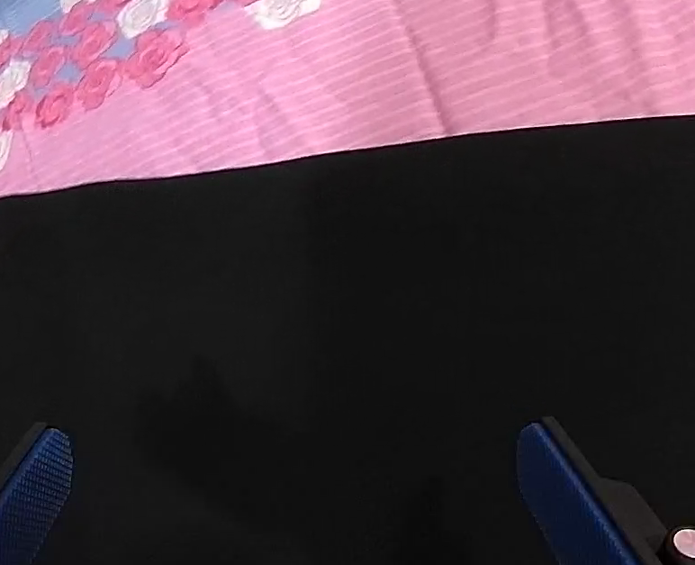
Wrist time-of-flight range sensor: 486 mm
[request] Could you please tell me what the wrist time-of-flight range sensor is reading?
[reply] The wrist time-of-flight range sensor reads 486 mm.
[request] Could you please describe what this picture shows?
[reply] A plain black surface, probably cloth, fills most of the view next to a pink striped fabric with roses on it, and two blue-padded gripper fingers show at the bottom corners.
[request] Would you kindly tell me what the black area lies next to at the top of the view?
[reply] Pink striped fabric with roses
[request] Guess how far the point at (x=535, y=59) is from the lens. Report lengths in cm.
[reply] Around 19.5cm.
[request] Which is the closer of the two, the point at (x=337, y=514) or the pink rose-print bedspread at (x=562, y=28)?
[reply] The point at (x=337, y=514).
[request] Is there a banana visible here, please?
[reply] No, there is no banana in view.
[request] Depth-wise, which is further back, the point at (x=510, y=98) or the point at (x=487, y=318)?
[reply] The point at (x=510, y=98).
